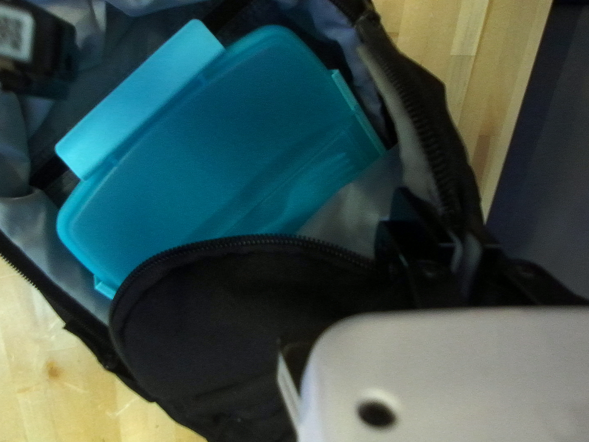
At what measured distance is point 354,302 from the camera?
0.157 m

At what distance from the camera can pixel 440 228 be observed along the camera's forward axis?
13.1 cm

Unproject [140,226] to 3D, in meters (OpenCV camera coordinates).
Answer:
(-0.089, 0.003, 0.242)

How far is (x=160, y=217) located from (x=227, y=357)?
107mm

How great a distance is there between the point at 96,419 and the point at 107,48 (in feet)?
1.164

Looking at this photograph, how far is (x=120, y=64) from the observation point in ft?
0.851

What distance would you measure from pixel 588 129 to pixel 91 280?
0.578 metres

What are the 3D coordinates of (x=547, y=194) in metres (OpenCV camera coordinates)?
(0.331, -0.036, 0.601)

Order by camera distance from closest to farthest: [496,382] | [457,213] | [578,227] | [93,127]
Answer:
[496,382] < [457,213] < [93,127] < [578,227]

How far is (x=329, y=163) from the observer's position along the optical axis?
0.270 m

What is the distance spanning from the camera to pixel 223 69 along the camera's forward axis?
0.736ft

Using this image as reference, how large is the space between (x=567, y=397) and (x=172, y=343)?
0.140m

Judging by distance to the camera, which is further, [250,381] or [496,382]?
[250,381]

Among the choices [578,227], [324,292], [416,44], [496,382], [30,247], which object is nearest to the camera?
[496,382]

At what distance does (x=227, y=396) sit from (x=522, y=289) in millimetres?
117

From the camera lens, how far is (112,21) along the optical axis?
242 millimetres

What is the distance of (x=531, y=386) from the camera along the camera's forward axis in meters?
0.071

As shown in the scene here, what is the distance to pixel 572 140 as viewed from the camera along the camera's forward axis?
0.567 meters

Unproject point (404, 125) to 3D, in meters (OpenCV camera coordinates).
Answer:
(0.038, -0.033, 0.152)

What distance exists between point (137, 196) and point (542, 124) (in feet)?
1.838

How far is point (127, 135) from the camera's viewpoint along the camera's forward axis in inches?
8.67

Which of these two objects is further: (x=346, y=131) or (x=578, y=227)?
(x=578, y=227)

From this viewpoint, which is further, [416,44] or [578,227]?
[578,227]
